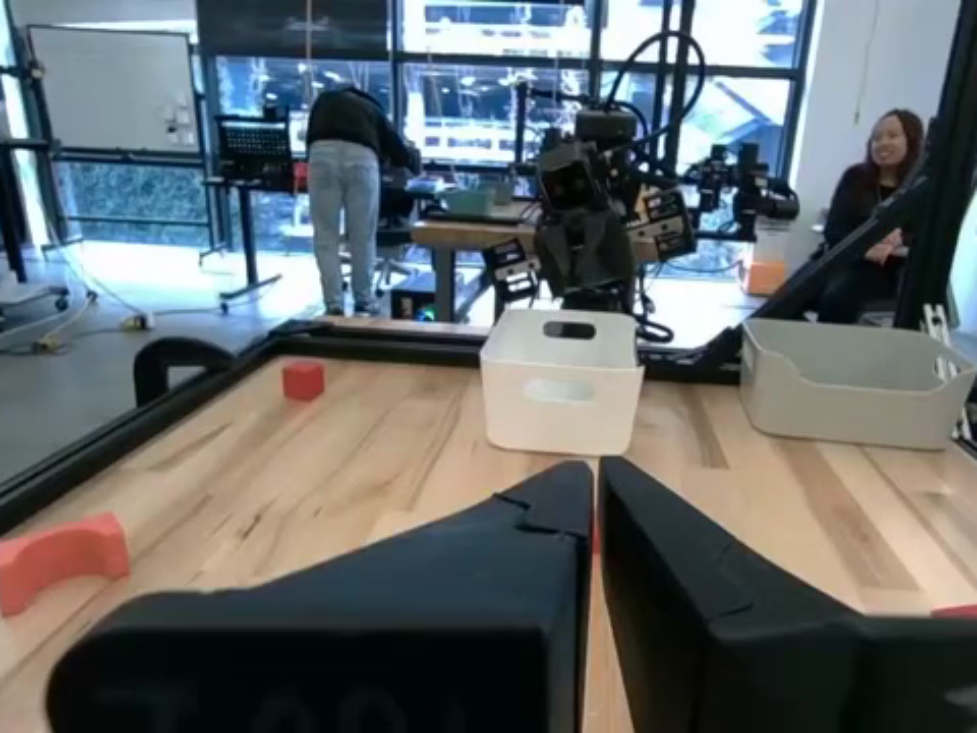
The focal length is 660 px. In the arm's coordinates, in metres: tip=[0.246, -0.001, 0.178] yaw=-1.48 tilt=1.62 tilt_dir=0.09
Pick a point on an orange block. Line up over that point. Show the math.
Orange block: at (72, 550)
Going straight down, the gripper lands: below the picture
Offset right in the picture ≈ -0.265 m
Offset up in the picture ≈ 0.233 m
Picture right, in the arm's axes = (cos(yaw), sin(yaw)) = (cos(-1.48), sin(-1.48)) = (0.091, -0.996)
Picture up, in the arm's axes = (-sin(yaw), cos(yaw)) = (0.996, 0.091)
Move = offset right · picture right + offset up · picture up = -0.265 · (0.091, -0.996) + 0.233 · (0.996, 0.091) = (0.208, 0.285) m
New position = tip + move = (0.246, -0.001) + (0.208, 0.285) = (0.454, 0.284) m
Length of the move = √(0.208² + 0.285²) = 0.353 m
Lined up to begin with (within 0.02 m)? 0.353 ≥ 0.02, so no
